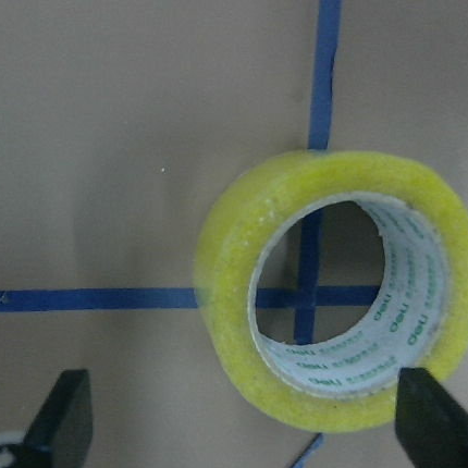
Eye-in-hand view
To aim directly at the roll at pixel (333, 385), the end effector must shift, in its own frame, down.
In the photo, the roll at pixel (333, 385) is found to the right of the gripper.
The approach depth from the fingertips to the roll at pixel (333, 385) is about 1.8 in.
